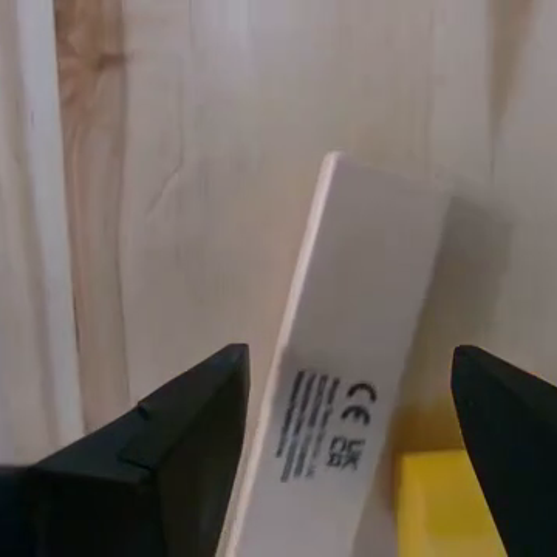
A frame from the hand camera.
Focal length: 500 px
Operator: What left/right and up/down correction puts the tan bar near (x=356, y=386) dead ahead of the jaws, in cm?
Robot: 0.0 left, then 0.7 down
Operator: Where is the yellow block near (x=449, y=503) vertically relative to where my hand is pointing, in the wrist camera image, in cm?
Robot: 2.8 down
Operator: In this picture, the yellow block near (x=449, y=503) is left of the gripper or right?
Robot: right
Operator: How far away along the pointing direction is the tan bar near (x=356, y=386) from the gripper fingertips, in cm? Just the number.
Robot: 0.6
